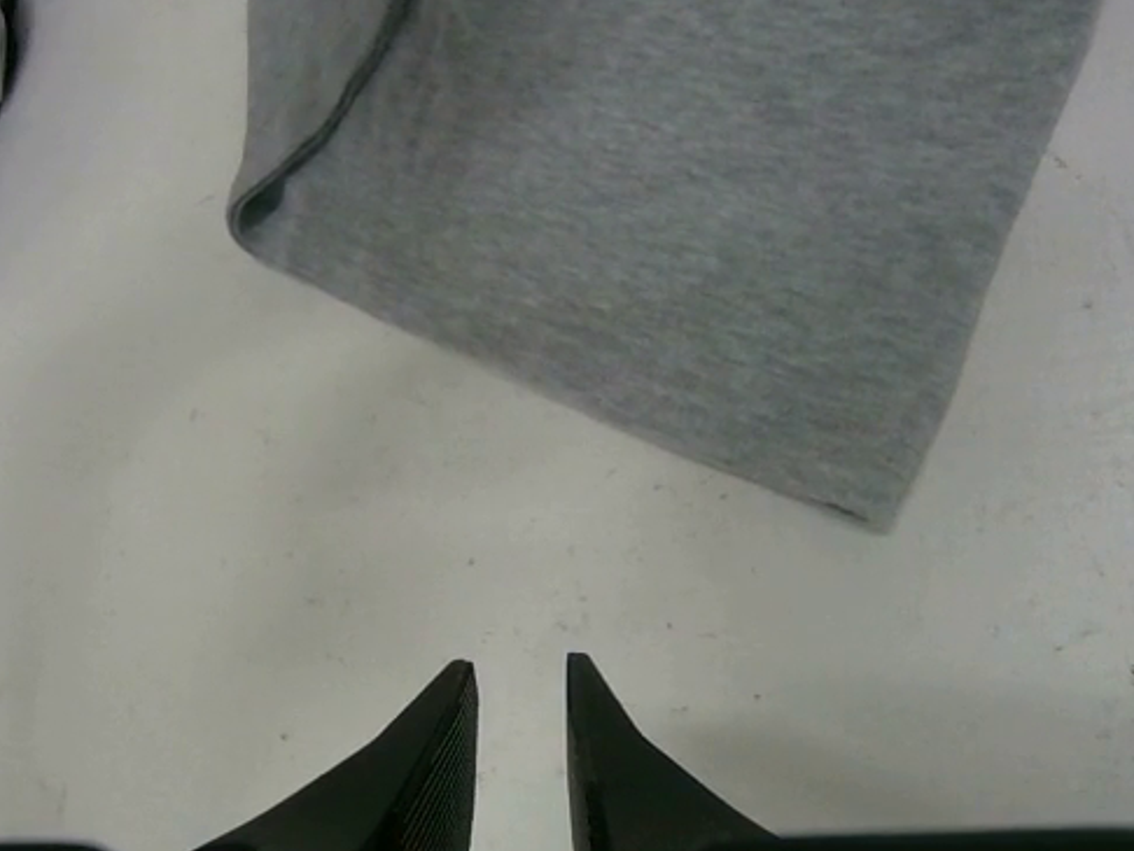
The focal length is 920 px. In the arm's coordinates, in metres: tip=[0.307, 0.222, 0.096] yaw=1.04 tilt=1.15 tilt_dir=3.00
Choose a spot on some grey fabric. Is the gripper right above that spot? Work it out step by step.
Grey fabric: pixel (715, 213)
Spot straight below the gripper: (747, 675)
Gap right in the image ≈ 0.000 m
Gap up in the image ≈ 0.108 m
Image right, in the arm's axes = (cos(yaw), sin(yaw)) = (cos(1.04), sin(1.04)) = (0.506, 0.862)
Image up, in the arm's axes = (-sin(yaw), cos(yaw)) = (-0.862, 0.506)
Move = gap right × image right + gap up × image up = 0.000 × (0.506, 0.862) + 0.108 × (-0.862, 0.506) = (-0.093, 0.055) m
New position = tip + move = (0.307, 0.222) + (-0.093, 0.055) = (0.214, 0.277) m
Length of the move = √((-0.093)² + 0.055²) = 0.108 m
Lined up (within 0.02 m)? 0.108 ≥ 0.02, so no
